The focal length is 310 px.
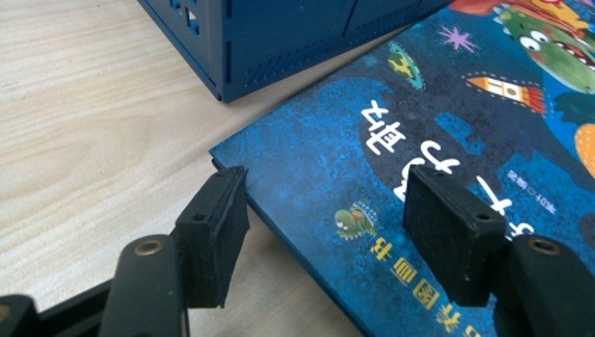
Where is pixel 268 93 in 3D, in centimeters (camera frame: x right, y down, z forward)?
(-1.7, -4.4, 17.7)

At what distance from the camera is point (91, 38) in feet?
0.56

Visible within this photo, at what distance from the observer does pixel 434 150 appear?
0.386 feet

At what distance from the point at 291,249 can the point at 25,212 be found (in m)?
0.11

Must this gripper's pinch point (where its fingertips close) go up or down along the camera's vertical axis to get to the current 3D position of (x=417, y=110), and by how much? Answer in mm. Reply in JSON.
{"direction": "up", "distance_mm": 33}

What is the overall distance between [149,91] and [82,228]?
0.08 m

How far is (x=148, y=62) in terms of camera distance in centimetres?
17.0

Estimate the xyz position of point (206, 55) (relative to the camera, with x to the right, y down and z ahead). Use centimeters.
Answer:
(-4.5, -5.6, 15.0)

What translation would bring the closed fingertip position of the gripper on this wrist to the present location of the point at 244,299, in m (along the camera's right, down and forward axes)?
(-0.031, 0.045, 0.009)

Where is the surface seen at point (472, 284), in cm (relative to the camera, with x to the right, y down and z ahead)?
(4.0, 2.7, 6.9)

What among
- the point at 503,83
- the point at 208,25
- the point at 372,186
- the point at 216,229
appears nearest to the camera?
the point at 216,229

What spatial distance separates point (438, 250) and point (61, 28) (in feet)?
0.71

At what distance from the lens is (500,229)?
65 mm

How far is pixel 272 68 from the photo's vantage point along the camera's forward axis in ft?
0.55

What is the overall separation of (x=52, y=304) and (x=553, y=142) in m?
0.21

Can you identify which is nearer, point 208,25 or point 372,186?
point 372,186

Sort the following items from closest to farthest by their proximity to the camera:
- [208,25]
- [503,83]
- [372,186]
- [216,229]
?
[216,229], [372,186], [208,25], [503,83]

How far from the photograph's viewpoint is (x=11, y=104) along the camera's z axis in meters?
0.14

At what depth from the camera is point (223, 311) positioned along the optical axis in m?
0.12

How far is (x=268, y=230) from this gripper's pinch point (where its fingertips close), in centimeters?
3.9

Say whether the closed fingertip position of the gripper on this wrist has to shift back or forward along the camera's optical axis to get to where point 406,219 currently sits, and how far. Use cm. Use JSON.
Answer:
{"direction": "back", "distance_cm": 1.8}

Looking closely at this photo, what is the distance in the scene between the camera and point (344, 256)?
0.294ft

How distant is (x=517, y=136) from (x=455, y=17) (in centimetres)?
8.8

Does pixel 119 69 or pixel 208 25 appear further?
pixel 119 69

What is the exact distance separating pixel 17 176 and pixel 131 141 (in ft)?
0.15

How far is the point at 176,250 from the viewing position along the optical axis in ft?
0.20

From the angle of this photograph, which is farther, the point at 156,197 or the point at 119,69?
the point at 119,69
